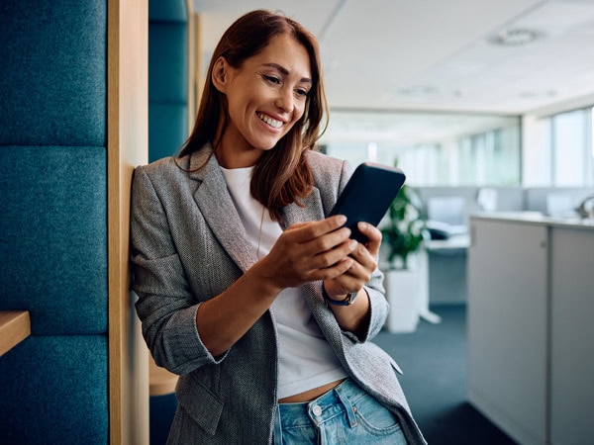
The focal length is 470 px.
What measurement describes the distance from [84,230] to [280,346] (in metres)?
0.39

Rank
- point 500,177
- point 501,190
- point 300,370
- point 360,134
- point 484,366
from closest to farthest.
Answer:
point 300,370 → point 484,366 → point 501,190 → point 500,177 → point 360,134

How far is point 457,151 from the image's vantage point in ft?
36.9

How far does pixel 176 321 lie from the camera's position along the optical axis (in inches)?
30.5

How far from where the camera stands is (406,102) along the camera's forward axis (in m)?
7.87

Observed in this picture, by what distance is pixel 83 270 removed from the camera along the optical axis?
0.73 meters

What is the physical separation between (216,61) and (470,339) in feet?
7.77

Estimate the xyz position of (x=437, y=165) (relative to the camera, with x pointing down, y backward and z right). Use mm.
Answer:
(-1504, -12445, 3700)

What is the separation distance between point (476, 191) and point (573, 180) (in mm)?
3492

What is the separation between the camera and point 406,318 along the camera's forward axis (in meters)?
4.37

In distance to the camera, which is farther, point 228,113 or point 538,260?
point 538,260

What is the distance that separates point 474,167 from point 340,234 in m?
10.9

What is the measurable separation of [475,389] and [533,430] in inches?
21.9

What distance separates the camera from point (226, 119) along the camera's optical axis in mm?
976

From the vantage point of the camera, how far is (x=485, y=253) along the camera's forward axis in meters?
2.60

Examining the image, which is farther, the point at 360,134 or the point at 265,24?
the point at 360,134

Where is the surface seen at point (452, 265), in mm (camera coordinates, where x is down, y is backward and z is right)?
(497, -5441, 1801)

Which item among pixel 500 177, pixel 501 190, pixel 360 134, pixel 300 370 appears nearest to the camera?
pixel 300 370

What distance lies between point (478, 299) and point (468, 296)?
12cm

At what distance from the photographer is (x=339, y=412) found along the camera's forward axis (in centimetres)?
84

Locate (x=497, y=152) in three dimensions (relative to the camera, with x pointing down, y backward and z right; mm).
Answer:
(-1370, -9250, 3936)

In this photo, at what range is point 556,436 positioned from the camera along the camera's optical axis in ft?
6.64

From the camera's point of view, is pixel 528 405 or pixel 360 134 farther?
pixel 360 134
